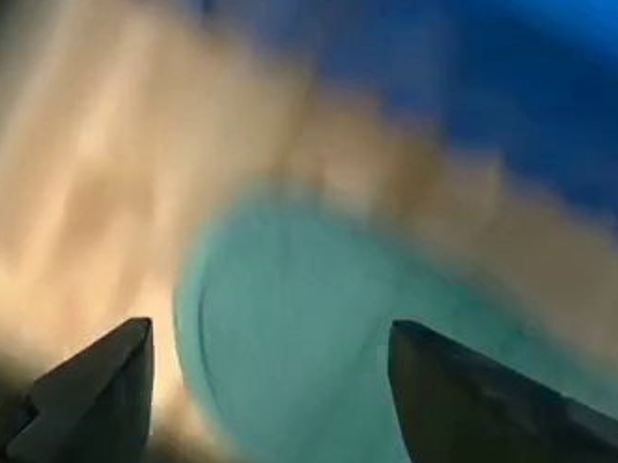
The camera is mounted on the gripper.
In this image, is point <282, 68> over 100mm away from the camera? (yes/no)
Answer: yes
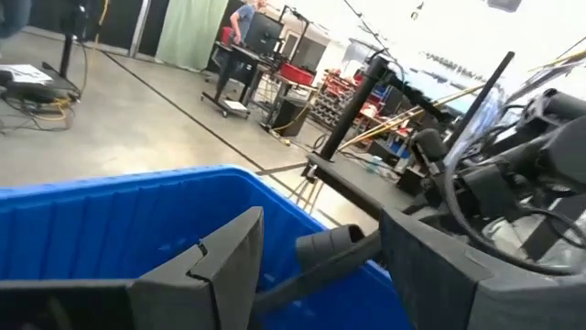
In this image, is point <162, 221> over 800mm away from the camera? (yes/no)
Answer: no
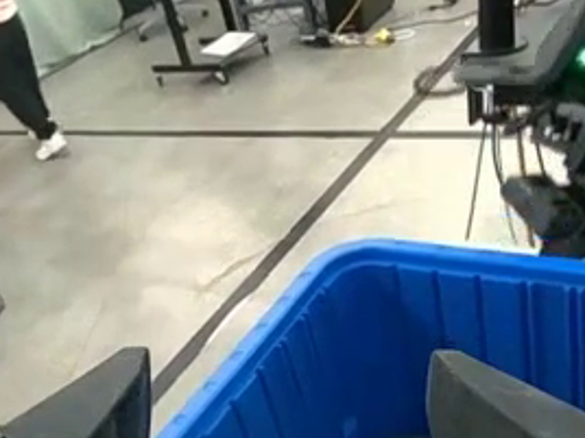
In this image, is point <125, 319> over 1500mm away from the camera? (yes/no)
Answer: yes
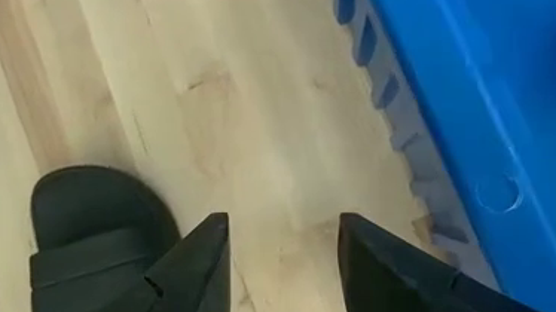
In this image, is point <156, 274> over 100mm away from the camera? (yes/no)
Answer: no
